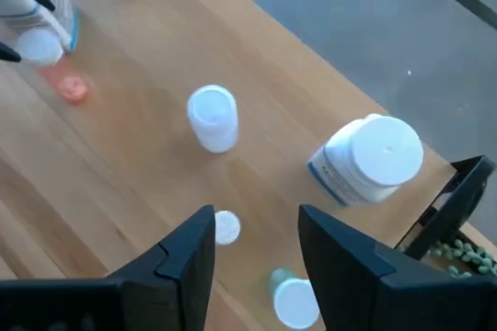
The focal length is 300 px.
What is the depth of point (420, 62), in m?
1.30
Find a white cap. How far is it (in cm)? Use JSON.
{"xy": [386, 143], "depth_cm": 16.0}
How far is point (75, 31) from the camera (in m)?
0.26
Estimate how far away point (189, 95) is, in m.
0.26
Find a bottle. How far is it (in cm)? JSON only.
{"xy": [212, 107], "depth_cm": 18.9}
